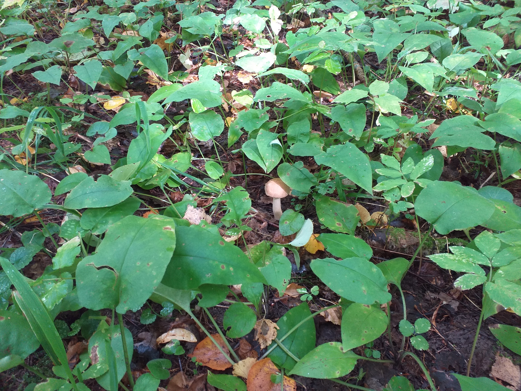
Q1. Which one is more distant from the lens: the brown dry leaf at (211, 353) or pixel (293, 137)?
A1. Pixel (293, 137).

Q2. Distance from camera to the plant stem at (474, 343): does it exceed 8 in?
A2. Yes.

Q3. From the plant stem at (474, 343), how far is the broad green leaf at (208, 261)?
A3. Around 13.4 in.

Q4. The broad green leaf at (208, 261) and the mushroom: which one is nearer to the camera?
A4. The broad green leaf.

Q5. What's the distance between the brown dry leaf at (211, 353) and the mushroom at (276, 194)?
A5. Around 11.2 in.

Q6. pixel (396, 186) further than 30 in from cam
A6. No.

